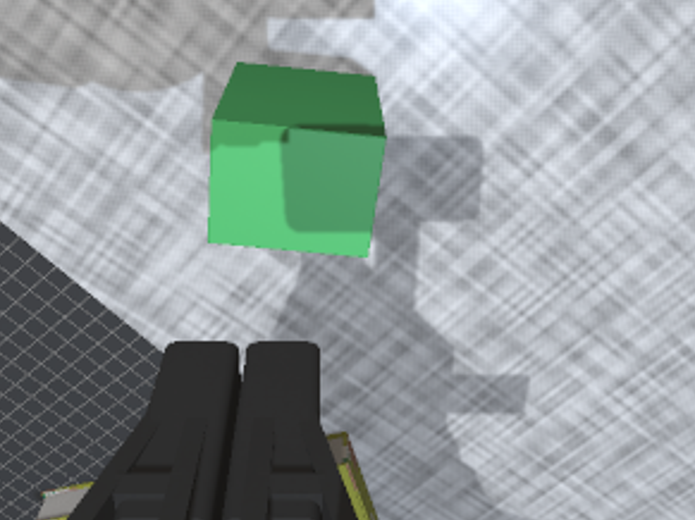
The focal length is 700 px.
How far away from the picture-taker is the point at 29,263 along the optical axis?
256 millimetres

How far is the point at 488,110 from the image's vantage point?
0.750ft

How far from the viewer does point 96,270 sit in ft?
0.85

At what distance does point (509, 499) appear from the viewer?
0.33 meters

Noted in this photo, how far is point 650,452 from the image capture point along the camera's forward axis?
0.31 m

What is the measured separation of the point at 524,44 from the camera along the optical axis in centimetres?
21.7

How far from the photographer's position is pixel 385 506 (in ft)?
1.08

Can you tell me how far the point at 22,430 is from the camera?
11.83 inches

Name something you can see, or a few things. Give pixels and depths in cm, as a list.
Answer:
- block [294,161]: 17.9 cm
